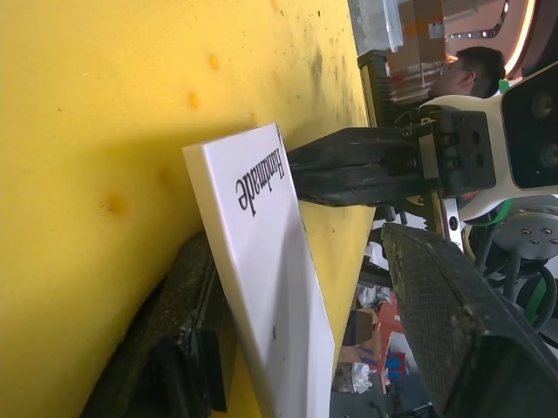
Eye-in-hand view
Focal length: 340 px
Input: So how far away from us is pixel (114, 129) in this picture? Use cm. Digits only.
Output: 6.4
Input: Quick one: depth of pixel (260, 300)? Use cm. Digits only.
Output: 6.2
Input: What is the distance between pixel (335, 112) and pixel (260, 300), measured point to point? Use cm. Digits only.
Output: 18.2
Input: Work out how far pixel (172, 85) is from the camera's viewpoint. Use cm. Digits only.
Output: 7.9
